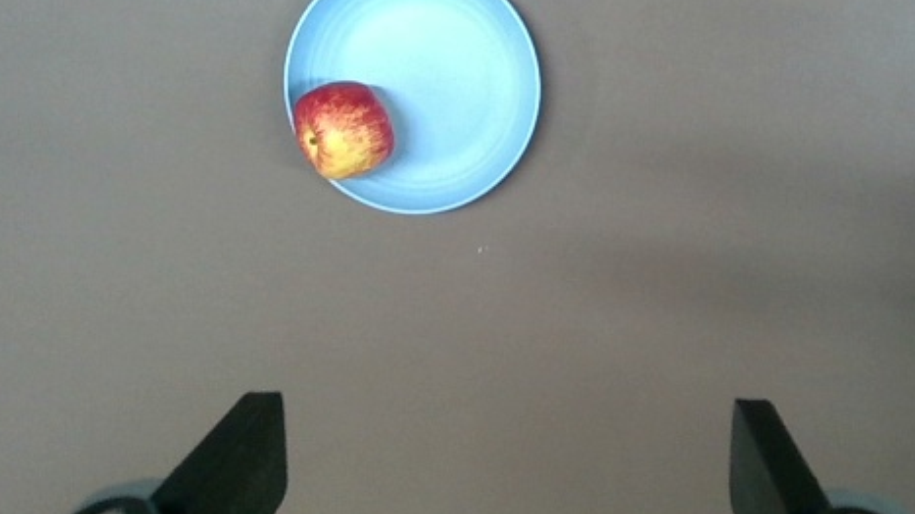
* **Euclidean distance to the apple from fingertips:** 42.1 cm.
